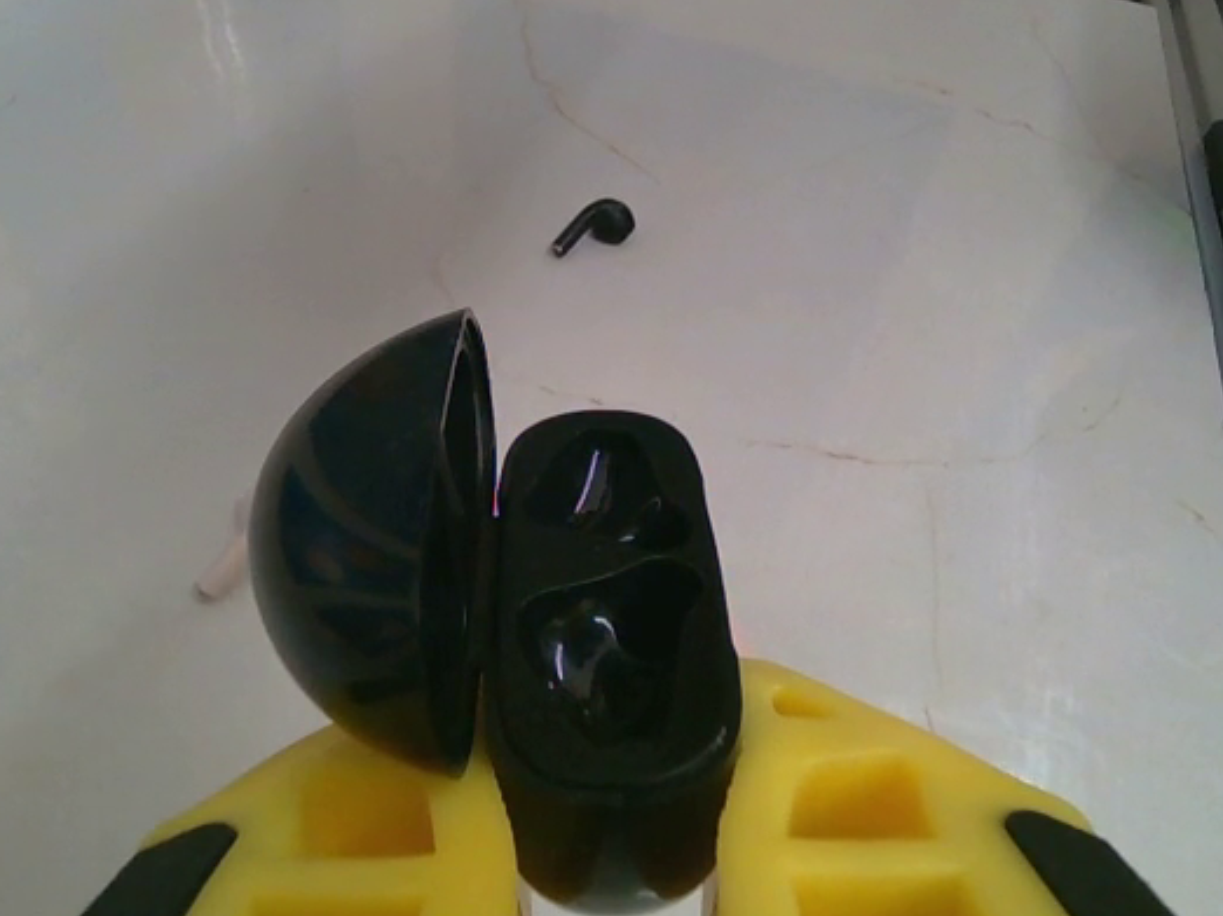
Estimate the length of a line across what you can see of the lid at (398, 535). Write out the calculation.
Physical span ≈ 2.1 cm
Opposite edges: (252, 523), (492, 544)
Span in pixels = √((492 − 252)² + (544 − 523)²) = 241 px
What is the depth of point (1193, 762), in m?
0.221
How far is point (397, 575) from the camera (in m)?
0.066
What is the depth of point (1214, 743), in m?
0.225
